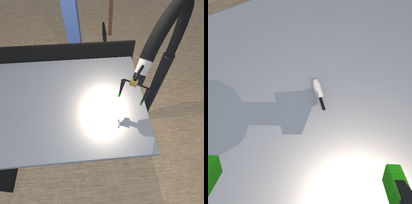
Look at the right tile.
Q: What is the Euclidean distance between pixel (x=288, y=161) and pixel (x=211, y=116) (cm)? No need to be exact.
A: 12 centimeters.
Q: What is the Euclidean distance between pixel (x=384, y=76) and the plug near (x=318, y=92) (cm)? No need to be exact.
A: 10 centimeters.
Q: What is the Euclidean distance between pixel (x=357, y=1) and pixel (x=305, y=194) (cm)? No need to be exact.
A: 29 centimeters.
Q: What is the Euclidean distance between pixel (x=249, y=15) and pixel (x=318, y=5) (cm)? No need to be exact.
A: 11 centimeters.
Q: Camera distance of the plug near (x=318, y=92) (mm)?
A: 269 millimeters.
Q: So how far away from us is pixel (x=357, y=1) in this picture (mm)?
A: 308 millimeters.
